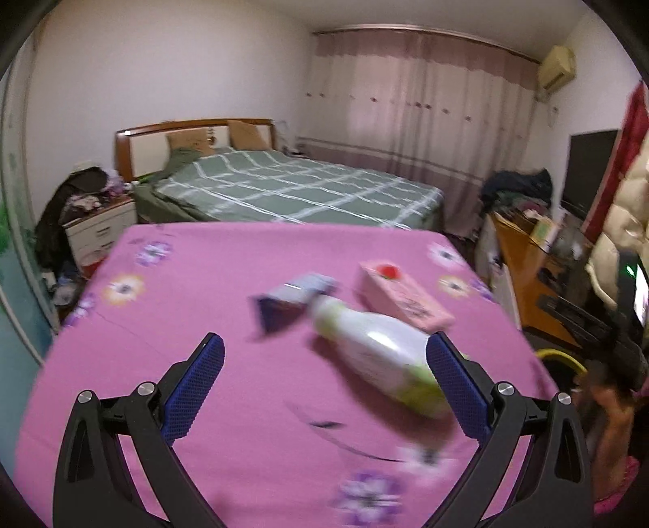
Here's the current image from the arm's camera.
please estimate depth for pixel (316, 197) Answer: 129.5 cm
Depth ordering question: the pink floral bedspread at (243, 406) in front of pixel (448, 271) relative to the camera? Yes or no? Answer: yes
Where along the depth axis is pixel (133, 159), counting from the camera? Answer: 144.6 cm
